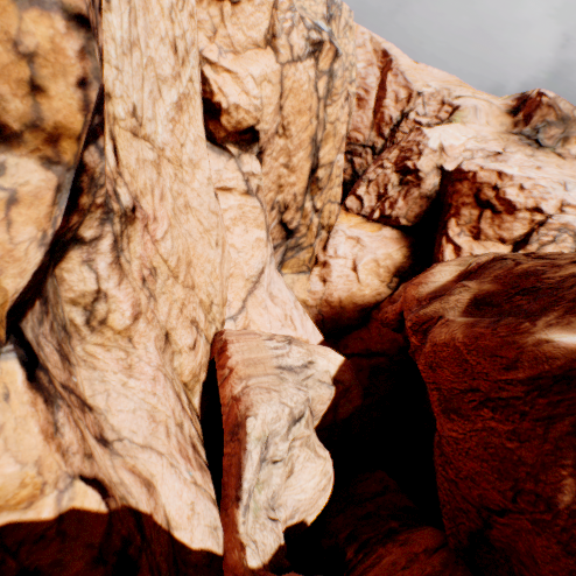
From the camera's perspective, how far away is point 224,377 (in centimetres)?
1412

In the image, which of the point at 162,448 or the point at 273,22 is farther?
the point at 273,22

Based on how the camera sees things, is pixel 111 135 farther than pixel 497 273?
No

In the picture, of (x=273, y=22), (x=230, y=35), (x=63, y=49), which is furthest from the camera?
(x=273, y=22)

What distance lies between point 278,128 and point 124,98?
13.1 meters

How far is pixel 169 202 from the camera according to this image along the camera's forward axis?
13.5 meters

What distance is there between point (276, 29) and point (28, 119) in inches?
772

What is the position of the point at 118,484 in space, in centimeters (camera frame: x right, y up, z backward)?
(-370, -426, -795)

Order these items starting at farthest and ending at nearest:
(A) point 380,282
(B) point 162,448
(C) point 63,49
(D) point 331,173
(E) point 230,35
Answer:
1. (A) point 380,282
2. (D) point 331,173
3. (E) point 230,35
4. (B) point 162,448
5. (C) point 63,49

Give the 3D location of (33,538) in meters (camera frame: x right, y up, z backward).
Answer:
(-4.27, -4.17, -6.03)

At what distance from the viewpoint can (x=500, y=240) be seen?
28524 millimetres

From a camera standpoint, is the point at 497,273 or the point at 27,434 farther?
the point at 497,273

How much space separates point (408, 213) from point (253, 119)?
59.1 ft

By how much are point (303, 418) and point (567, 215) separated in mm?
24909

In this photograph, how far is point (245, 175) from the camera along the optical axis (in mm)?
20739

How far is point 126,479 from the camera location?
26.9ft

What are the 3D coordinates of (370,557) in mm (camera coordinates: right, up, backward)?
(3177, -10657, -15393)

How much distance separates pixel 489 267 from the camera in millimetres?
18087

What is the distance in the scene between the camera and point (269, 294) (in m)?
21.1

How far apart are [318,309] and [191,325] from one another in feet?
63.4

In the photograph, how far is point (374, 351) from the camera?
31173mm

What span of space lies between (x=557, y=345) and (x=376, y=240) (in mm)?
23980

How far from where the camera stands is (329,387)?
16.1 m
